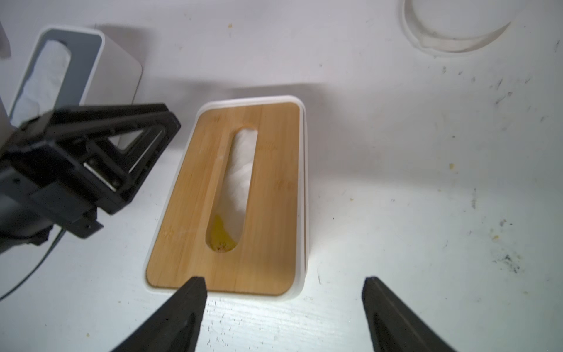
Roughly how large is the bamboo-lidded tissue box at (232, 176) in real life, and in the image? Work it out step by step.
Real size ~ 15.3 cm
Endpoints: (224, 292), (239, 99)
Apparent size = sqrt((239 - 224)**2 + (292 - 99)**2) = 194 px
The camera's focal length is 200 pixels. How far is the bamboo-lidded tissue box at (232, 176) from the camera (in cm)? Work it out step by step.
Depth = focal length * real size / apparent size = 200 * 15.3 / 194 = 15.8 cm
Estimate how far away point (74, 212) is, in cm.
13.0
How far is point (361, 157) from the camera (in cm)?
24.5
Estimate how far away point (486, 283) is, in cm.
20.7
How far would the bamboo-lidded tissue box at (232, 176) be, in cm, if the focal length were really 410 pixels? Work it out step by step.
Depth = focal length * real size / apparent size = 410 * 15.3 / 194 = 32.3 cm
